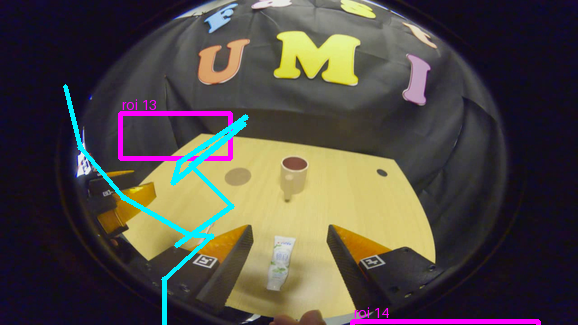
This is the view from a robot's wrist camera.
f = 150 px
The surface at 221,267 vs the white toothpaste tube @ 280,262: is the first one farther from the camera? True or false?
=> false
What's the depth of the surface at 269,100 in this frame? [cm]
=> 59.1
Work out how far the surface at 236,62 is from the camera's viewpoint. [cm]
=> 47.8
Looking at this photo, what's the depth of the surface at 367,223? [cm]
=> 34.7
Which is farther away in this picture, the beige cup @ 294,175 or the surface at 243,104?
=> surface at 243,104
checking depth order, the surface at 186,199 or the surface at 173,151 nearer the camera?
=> surface at 186,199
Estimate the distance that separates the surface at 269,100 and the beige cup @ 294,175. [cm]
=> 42.3
